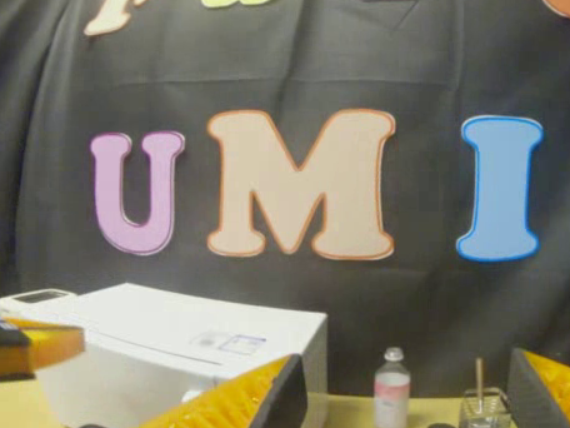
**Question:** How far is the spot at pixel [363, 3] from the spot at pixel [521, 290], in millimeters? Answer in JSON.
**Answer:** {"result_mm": 731}

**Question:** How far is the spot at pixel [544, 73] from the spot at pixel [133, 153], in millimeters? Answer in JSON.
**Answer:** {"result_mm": 880}

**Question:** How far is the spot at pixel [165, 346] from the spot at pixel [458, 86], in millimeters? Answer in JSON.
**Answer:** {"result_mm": 679}

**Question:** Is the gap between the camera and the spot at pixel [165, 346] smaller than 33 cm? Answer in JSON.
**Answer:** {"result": false}

